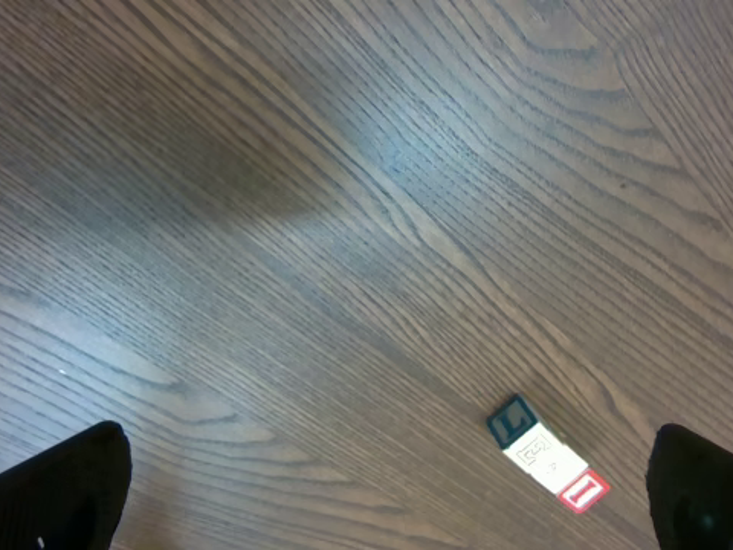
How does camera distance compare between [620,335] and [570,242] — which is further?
[620,335]

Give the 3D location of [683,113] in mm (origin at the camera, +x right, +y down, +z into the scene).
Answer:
(180, -91, 274)

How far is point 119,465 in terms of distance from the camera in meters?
0.09

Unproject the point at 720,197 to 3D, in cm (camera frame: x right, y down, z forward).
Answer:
(21.9, -4.8, 29.8)

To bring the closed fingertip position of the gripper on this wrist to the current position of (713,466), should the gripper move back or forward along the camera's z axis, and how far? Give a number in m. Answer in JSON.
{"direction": "back", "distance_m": 0.021}

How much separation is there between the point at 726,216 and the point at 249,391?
314 millimetres

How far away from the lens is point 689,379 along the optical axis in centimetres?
34.9

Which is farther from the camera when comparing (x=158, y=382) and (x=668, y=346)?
(x=668, y=346)

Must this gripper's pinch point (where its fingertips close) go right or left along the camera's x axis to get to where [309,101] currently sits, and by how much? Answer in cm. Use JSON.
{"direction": "left", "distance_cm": 3.0}

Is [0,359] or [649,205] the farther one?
[649,205]

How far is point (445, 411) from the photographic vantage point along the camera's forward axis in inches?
12.68

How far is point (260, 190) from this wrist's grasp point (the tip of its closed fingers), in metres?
0.18

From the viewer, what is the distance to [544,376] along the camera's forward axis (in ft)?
1.07

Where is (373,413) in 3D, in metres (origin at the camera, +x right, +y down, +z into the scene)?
(0.005, 0.087, 0.313)

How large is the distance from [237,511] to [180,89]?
256mm

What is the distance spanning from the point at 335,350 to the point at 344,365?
0.01 meters

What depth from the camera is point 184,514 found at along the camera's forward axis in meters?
0.32

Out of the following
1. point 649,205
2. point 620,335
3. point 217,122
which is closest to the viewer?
point 217,122

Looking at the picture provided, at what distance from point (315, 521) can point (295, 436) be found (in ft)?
0.24

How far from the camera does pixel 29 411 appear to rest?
27.4cm

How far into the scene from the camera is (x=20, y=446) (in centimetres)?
28.1

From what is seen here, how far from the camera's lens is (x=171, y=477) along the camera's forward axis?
1.002 ft

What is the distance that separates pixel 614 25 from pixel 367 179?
5.91 inches

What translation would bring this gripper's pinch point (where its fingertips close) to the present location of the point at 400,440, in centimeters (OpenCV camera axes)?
(2.1, 7.5, 23.0)

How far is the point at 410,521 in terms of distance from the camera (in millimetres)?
354

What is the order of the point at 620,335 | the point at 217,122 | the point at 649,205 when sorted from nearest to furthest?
the point at 217,122 → the point at 649,205 → the point at 620,335

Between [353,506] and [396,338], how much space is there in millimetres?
131
